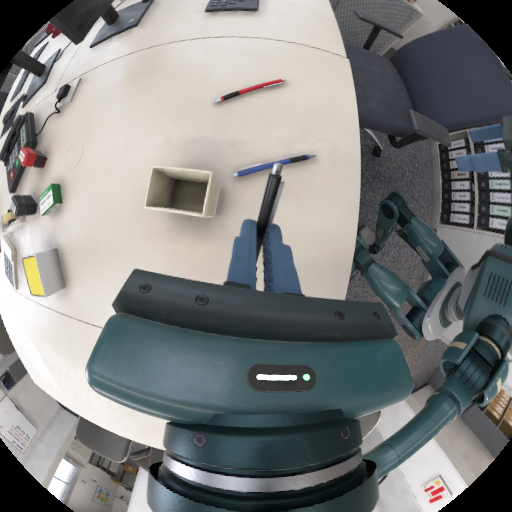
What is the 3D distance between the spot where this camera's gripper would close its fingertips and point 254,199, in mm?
152

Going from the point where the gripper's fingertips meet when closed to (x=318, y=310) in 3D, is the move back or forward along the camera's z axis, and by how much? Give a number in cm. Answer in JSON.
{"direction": "back", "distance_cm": 8.6}

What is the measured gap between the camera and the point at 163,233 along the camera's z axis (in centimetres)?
28.8

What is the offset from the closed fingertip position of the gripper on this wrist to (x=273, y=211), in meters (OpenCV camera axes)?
(0.009, -0.012, -0.021)

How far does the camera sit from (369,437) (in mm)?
1563

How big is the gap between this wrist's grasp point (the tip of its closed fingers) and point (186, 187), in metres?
0.19

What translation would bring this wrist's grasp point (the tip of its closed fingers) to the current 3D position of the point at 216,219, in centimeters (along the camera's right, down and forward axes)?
(-6.5, -3.8, 13.8)

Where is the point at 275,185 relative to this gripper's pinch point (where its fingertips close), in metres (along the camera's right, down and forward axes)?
(0.010, -0.027, -0.035)

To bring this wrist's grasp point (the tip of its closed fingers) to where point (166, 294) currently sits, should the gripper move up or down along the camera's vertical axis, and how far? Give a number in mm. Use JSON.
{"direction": "down", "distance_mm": 32}

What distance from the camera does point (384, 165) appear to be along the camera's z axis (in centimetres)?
97.1

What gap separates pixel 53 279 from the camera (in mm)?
250

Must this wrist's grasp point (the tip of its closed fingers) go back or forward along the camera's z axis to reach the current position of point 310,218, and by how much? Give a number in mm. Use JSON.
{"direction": "forward", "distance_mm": 147}

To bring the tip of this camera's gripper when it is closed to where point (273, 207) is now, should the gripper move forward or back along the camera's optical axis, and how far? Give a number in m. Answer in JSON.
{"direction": "back", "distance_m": 0.022}

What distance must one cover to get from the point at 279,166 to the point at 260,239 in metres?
0.06

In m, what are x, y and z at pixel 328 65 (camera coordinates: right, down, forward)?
(0.153, -0.402, 0.231)

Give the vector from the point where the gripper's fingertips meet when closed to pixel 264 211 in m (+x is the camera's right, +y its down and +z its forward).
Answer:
(0.003, -0.012, -0.021)

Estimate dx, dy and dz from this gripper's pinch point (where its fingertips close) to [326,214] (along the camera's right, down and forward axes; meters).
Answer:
(0.116, -0.051, 0.148)

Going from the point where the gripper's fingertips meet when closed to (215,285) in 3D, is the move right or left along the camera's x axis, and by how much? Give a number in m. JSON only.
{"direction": "left", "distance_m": 0.017}
